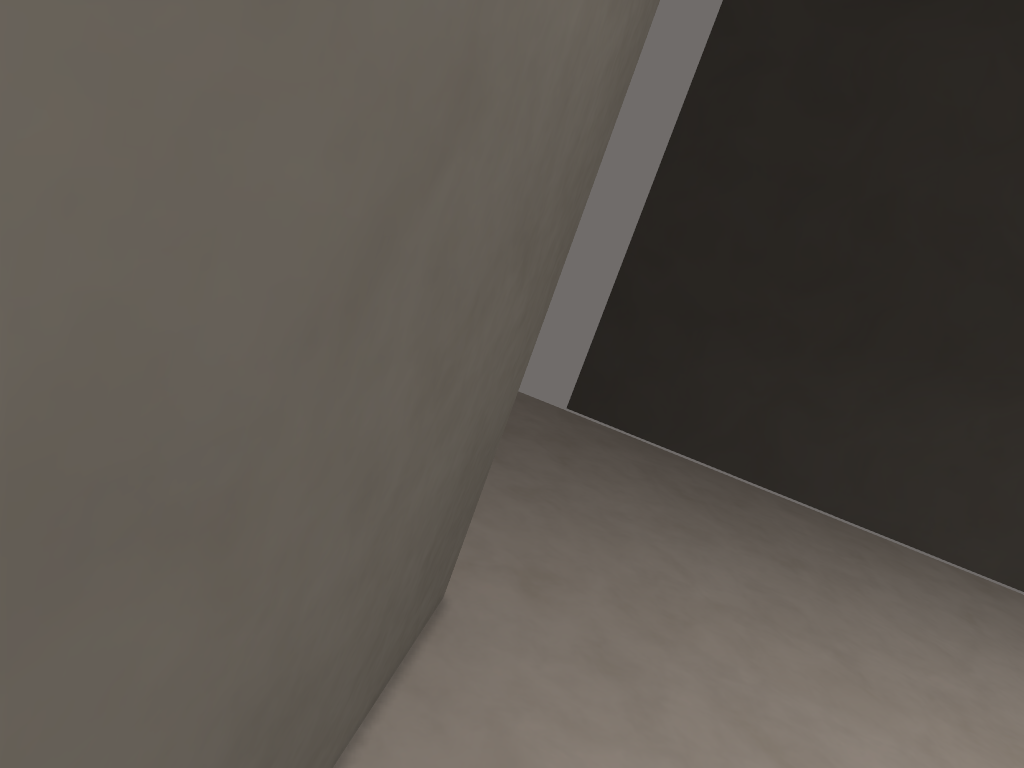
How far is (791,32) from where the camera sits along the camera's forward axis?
432.6 centimetres

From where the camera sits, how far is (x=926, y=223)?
14.343 ft

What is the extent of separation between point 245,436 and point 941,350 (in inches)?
184.88

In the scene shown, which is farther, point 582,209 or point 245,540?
point 582,209

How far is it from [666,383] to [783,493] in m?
1.002

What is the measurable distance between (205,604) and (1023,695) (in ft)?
12.279

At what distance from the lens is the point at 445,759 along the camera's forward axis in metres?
1.872

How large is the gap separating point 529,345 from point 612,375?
9.290 feet

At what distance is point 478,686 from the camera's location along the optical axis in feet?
7.102

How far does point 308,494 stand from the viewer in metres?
0.874

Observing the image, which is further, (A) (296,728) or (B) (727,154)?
(B) (727,154)

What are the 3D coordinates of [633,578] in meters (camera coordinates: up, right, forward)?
(-0.777, 0.486, 3.101)

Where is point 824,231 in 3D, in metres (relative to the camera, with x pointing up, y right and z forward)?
(0.884, 1.811, 4.496)

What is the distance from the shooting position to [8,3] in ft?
1.009

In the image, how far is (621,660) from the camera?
2.525 m

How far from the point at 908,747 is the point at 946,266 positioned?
111.36 inches

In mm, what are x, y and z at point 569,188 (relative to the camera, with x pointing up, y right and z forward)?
(451, 133, 1790)

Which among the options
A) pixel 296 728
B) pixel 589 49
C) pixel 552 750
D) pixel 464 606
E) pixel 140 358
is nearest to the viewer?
pixel 140 358

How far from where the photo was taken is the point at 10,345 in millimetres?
376

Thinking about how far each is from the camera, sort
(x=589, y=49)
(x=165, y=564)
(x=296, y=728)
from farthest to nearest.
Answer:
(x=589, y=49) > (x=296, y=728) > (x=165, y=564)

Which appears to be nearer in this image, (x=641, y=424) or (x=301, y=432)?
(x=301, y=432)

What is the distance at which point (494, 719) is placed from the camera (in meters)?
2.061

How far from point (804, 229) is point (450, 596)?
10.418ft
